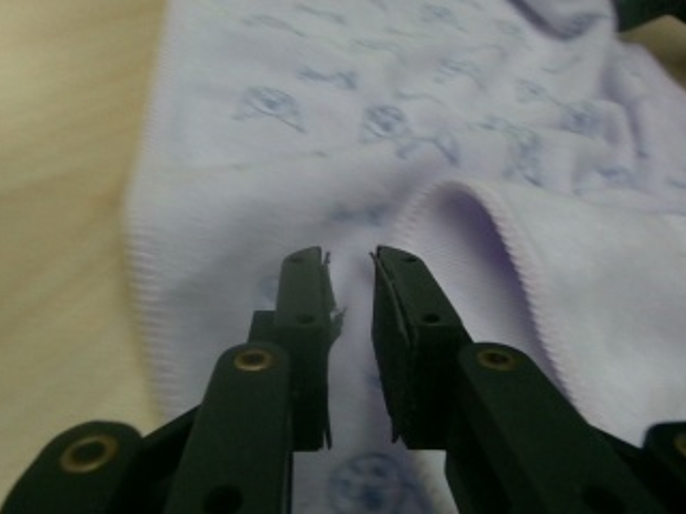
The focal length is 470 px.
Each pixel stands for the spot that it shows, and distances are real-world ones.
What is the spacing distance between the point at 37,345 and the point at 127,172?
0.223 feet

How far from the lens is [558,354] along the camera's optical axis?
0.397 ft

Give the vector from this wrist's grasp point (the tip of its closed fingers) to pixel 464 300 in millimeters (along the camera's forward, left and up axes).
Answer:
(23, -34, -5)

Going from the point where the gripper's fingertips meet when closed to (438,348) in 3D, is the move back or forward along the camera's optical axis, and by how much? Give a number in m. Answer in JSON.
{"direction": "back", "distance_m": 0.040}

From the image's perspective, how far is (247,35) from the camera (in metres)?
0.217

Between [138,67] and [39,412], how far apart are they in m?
0.144

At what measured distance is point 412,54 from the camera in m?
0.260

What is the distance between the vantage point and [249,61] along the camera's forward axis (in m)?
0.209

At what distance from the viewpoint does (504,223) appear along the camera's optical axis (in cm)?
13.5

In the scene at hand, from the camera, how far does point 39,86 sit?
167 mm

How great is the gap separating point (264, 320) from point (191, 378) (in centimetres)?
3.6

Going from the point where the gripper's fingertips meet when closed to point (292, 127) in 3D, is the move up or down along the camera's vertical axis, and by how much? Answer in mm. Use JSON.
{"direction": "up", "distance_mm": 61}

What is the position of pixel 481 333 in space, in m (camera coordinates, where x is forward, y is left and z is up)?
(0.130, -0.037, -0.021)

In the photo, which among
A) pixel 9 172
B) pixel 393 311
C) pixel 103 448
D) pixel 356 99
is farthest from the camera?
pixel 356 99

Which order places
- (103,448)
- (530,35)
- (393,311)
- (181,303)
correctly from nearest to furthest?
(103,448) < (393,311) < (181,303) < (530,35)

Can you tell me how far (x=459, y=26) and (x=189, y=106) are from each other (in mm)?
201

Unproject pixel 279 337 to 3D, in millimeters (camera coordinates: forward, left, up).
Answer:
(77, 11, -13)

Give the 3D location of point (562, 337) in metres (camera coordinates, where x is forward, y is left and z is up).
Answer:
(0.124, -0.056, -0.021)

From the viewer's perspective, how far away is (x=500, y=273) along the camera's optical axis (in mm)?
142

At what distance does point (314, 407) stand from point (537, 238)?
0.089m

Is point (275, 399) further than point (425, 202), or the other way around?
point (425, 202)

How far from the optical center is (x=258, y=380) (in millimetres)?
65

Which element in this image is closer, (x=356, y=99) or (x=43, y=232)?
(x=43, y=232)

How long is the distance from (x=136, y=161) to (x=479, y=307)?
0.125 metres

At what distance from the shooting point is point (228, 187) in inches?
5.33

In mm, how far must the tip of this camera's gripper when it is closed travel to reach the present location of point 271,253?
30

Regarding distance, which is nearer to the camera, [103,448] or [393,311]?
[103,448]
